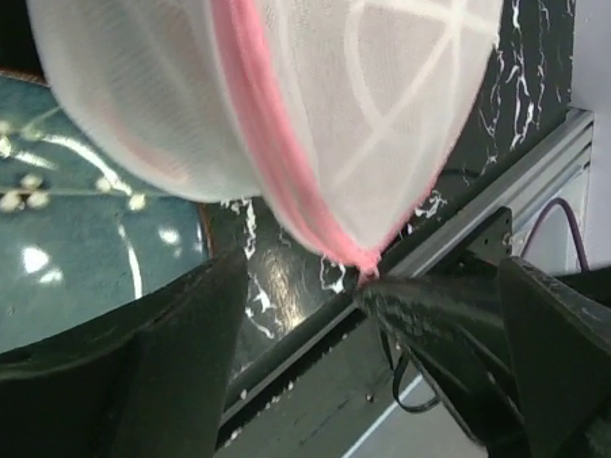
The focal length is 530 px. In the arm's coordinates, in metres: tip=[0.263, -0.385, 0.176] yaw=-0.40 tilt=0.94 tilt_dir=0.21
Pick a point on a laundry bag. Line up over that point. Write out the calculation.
Laundry bag: at (271, 30)
Where the gripper would land: (317, 237)
Gap right in the image ≈ -0.018 m
Gap up in the image ≈ 0.063 m
Image right, in the arm's axes = (cos(yaw), sin(yaw)) = (cos(-0.40), sin(-0.40)) = (0.921, -0.389)
Image up, in the arm's axes = (-sin(yaw), cos(yaw)) = (0.389, 0.921)
Move = gap right * image right + gap up * image up = -0.018 * (0.921, -0.389) + 0.063 * (0.389, 0.921) = (0.008, 0.065) m
New position = tip + move = (0.263, -0.385) + (0.008, 0.065) = (0.271, -0.320) m
Distance to move = sqrt(0.008^2 + 0.065^2) = 0.065 m
Lined up to begin with (within 0.02 m)? 0.065 >= 0.02, so no
